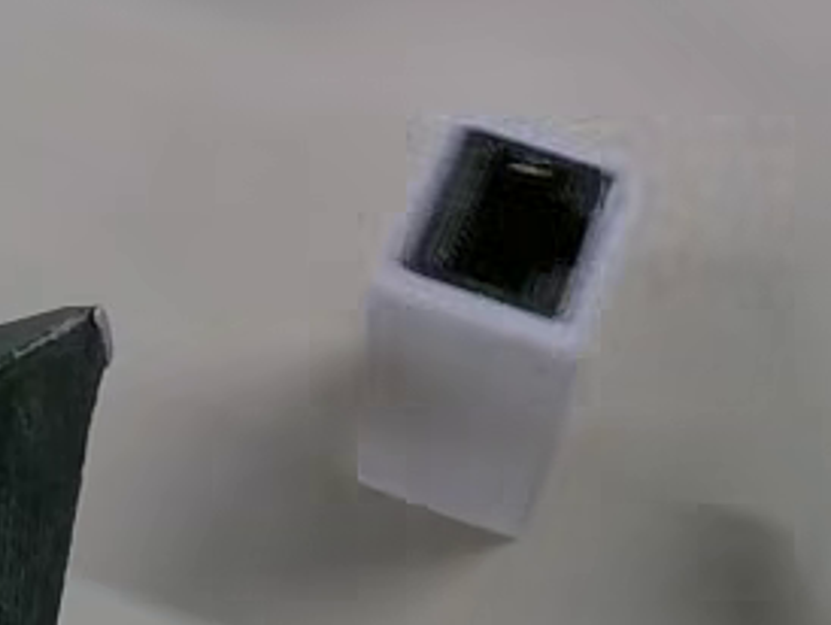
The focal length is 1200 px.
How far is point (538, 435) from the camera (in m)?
0.095
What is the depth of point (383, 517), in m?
0.112
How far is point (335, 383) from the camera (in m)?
0.119
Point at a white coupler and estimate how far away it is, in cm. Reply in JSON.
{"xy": [489, 326], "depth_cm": 8.7}
